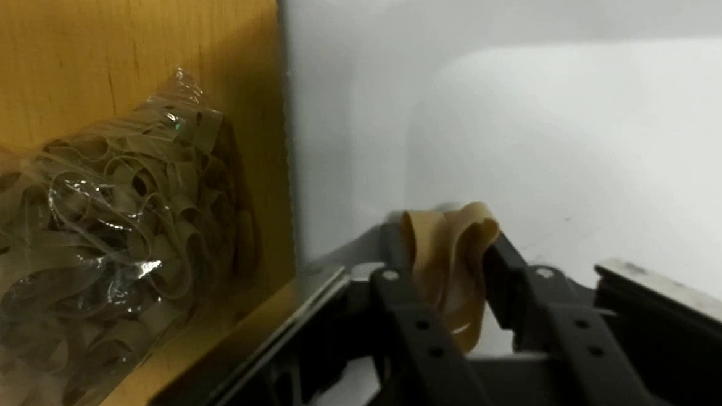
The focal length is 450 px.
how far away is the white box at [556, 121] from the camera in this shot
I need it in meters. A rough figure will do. About 0.16 m
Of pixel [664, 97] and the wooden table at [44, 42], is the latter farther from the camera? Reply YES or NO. YES
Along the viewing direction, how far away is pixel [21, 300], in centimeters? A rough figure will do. About 18 cm
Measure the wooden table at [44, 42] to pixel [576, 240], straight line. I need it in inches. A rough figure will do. About 14 in
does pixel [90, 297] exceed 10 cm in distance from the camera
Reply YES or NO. YES
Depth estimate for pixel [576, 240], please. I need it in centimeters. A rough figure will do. About 17 cm
